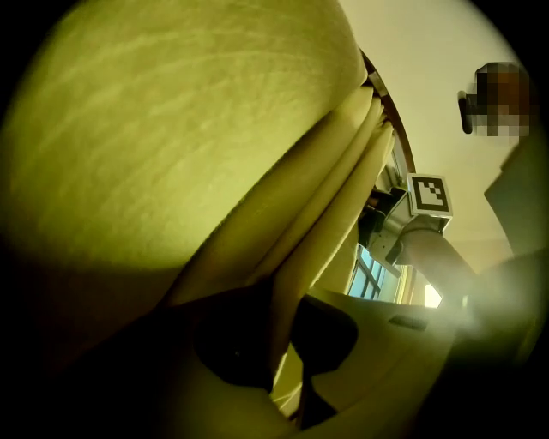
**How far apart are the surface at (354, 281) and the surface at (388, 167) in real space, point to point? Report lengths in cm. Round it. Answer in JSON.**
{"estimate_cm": 109}

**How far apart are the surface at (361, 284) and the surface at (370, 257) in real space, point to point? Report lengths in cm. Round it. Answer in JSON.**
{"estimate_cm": 18}

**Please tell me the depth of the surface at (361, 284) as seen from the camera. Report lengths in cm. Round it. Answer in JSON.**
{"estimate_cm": 62}

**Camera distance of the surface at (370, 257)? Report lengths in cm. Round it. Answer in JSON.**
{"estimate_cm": 70}

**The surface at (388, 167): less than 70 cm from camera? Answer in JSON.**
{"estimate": false}

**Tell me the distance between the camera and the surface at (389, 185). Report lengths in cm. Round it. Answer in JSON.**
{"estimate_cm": 101}

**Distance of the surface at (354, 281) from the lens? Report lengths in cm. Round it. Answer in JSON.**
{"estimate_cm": 57}

